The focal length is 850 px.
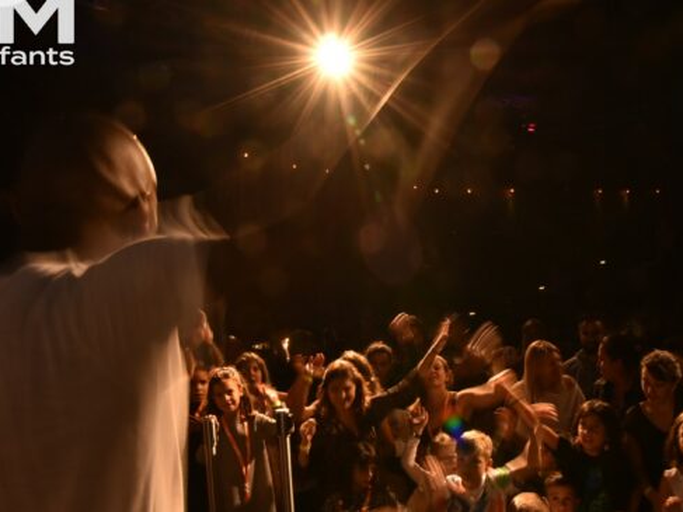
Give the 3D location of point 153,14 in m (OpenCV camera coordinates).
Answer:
(-1.97, -2.54, 9.08)

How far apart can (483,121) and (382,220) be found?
9.25ft

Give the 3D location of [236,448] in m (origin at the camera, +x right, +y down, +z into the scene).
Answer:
(-0.63, 1.16, 5.14)

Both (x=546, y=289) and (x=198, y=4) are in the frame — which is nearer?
(x=198, y=4)

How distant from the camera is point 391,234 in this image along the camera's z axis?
1663cm

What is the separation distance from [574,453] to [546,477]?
20cm

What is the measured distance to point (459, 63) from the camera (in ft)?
3.77

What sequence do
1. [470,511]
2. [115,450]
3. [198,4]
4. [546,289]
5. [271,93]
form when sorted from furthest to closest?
[546,289] > [271,93] > [198,4] > [470,511] > [115,450]

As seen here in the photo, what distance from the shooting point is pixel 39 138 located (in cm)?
127

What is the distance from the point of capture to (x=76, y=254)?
1.22 metres

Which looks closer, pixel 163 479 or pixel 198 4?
pixel 163 479

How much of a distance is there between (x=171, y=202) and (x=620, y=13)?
9.92 metres

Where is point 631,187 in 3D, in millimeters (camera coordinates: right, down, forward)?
(5556, -1316, 15888)

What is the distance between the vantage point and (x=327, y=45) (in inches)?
326

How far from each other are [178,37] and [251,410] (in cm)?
553

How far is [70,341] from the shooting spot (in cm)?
108

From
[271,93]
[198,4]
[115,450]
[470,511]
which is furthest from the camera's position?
[271,93]

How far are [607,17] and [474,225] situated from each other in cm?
646

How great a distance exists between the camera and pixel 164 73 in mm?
10484

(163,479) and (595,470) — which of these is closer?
(163,479)

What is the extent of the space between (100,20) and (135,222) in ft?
26.9

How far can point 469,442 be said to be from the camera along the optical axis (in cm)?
452

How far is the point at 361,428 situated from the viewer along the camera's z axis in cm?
526
